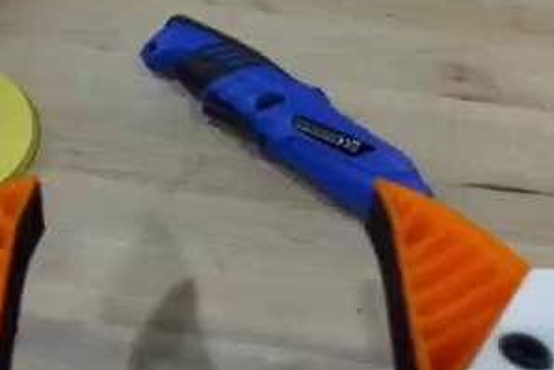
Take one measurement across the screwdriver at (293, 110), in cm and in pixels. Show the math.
True span ≈ 5.4 cm
Opposite edges: (262, 155), (312, 86)
Span in the image = √((312 − 262)² + (155 − 86)²) = 85 px
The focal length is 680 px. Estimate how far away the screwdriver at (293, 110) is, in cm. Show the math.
Distance = focal length × true span / span in the image = 680 × 5.4 / 85 = 43.2 cm
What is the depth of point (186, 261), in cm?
43.4
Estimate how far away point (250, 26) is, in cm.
48.1
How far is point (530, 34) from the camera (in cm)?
47.5
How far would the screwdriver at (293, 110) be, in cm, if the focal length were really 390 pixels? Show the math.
Distance = focal length × true span / span in the image = 390 × 5.4 / 85 = 24.8 cm
